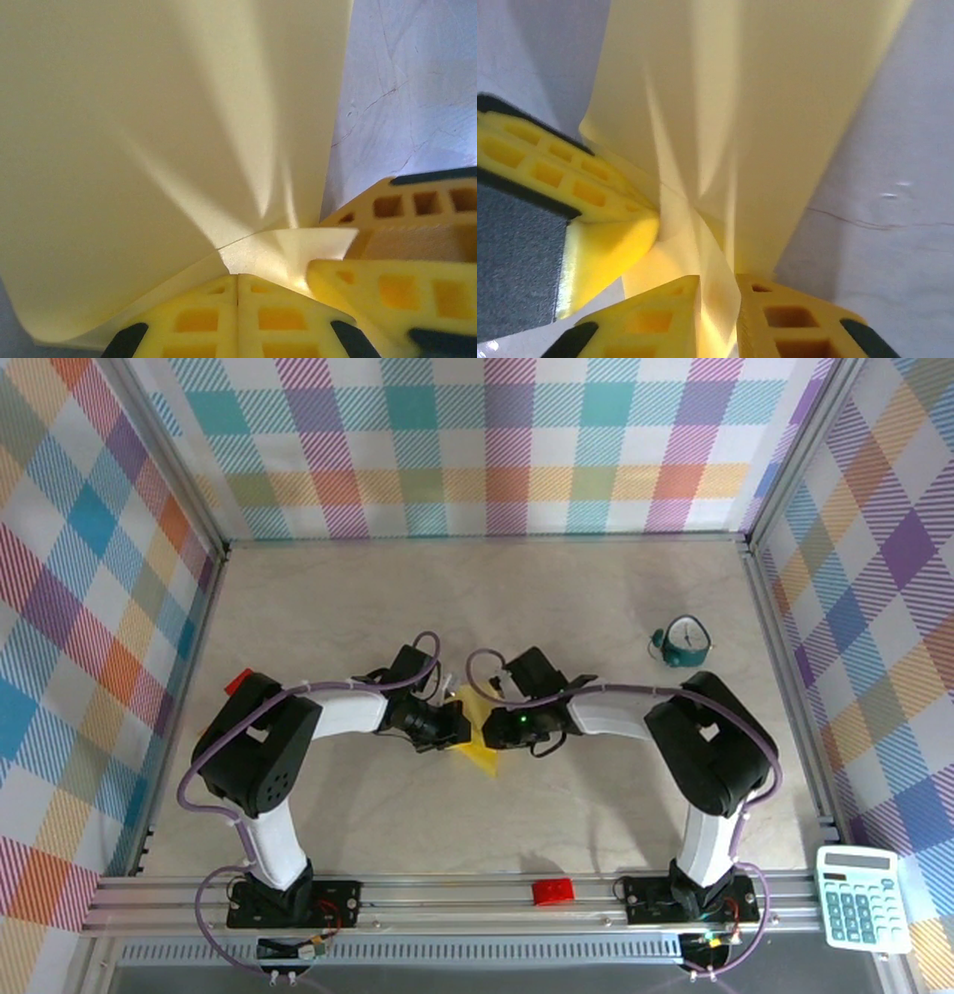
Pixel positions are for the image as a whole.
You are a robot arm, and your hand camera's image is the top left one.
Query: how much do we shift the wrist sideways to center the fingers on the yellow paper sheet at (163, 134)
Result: 1.6 cm left
